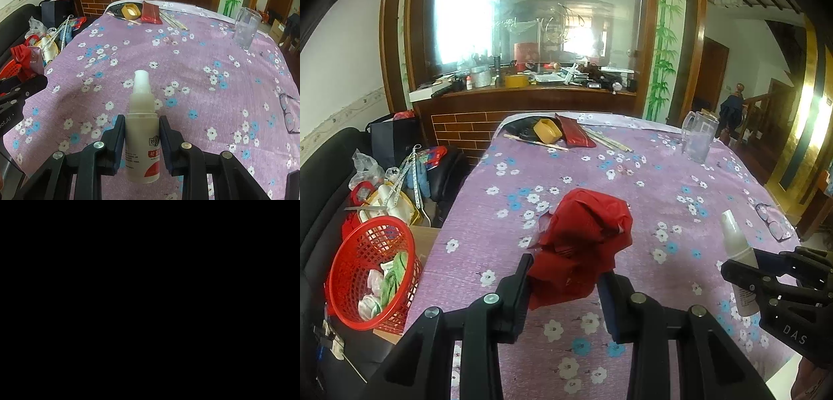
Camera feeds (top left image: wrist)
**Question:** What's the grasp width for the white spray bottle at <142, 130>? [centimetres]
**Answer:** 2.7

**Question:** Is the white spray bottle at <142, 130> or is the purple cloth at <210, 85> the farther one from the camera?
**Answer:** purple cloth

